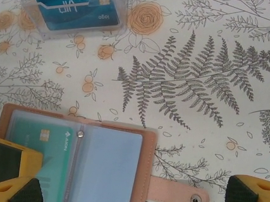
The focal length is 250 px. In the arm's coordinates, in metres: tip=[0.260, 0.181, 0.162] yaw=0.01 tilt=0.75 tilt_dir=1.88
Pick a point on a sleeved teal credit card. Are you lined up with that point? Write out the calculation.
Sleeved teal credit card: at (47, 152)
Where the gripper would land, going straight down: (175, 171)
Error right in the picture ~ -0.126 m
Error up in the picture ~ 0.018 m
Picture right, in the arm's axes = (cos(yaw), sin(yaw)) = (cos(0.01), sin(0.01)) = (1.000, 0.010)
Picture up, in the arm's axes = (-sin(yaw), cos(yaw)) = (-0.010, 1.000)
Move = error right * picture right + error up * picture up = -0.126 * (1.000, 0.010) + 0.018 * (-0.010, 1.000) = (-0.126, 0.017) m
Target = tip + move = (0.260, 0.181) + (-0.126, 0.017) = (0.134, 0.198) m
Length of the move = sqrt((-0.126)**2 + 0.017**2) = 0.127 m
Lined up (within 0.02 m)? 0.127 >= 0.02, so no
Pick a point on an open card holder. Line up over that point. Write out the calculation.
Open card holder: at (113, 167)
Where the gripper would land, going straight down: (175, 171)
Error right in the picture ~ -0.059 m
Error up in the picture ~ 0.005 m
Picture right, in the arm's axes = (cos(yaw), sin(yaw)) = (cos(0.01), sin(0.01)) = (1.000, 0.010)
Picture up, in the arm's axes = (-sin(yaw), cos(yaw)) = (-0.010, 1.000)
Move = error right * picture right + error up * picture up = -0.059 * (1.000, 0.010) + 0.005 * (-0.010, 1.000) = (-0.059, 0.004) m
Target = tip + move = (0.260, 0.181) + (-0.059, 0.004) = (0.201, 0.185) m
Length of the move = sqrt((-0.059)**2 + 0.004**2) = 0.059 m
Lined up already (within 0.02 m)? 0.059 >= 0.02, so no
